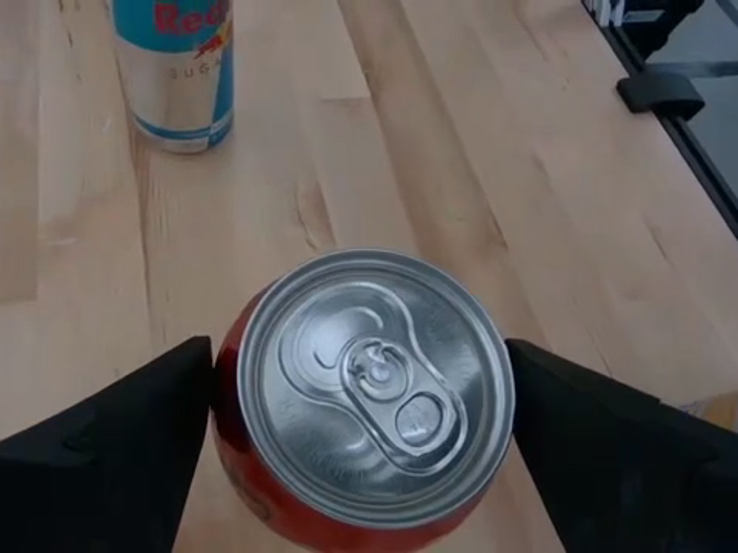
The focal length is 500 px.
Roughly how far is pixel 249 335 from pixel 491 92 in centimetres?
25.5

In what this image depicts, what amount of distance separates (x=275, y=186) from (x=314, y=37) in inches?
4.15

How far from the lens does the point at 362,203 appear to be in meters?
0.244

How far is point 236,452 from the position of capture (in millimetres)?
89

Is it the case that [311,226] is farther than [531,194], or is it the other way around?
[531,194]

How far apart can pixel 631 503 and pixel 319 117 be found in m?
0.229

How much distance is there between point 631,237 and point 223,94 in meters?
0.220

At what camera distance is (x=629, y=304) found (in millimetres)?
256

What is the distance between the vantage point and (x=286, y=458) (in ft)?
0.274

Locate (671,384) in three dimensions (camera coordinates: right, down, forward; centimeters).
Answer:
(14.0, 5.0, 24.2)

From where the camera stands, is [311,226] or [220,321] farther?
[311,226]

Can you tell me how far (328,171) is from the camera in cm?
24.7

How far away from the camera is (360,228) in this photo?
9.37 inches

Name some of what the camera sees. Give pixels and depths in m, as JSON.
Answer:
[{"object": "blue can", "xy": [176, 69], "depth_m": 0.203}, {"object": "red can", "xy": [359, 407], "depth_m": 0.089}]

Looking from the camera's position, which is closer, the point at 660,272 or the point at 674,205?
the point at 660,272

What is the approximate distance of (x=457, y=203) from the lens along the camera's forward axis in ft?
0.844

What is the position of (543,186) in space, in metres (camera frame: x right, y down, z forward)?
(0.093, -0.048, 0.275)

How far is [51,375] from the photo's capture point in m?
0.180
